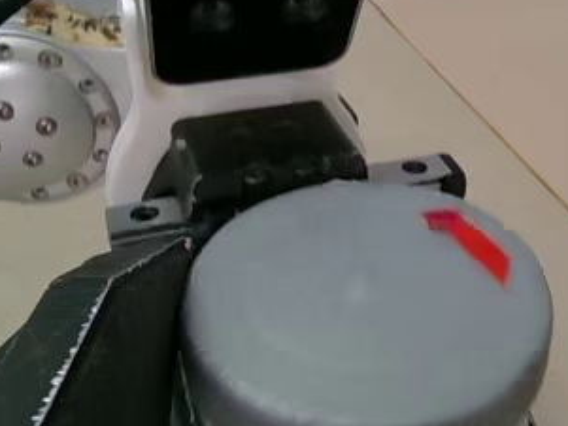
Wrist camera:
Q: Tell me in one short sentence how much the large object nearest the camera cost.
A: I can't tell its price from the photo.
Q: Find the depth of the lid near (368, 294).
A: That's 3.7 inches.
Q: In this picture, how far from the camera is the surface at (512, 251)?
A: Close to 4.0 inches.
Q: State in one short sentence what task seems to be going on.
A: A robotic gripper seems to be holding or reaching for a round grey object.
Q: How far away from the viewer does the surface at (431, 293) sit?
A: It's roughly 3.7 inches from the lens.
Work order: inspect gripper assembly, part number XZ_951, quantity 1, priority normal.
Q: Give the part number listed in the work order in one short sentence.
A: The part number is XZ_951.
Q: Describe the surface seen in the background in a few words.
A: A smooth beige surface with a thin line
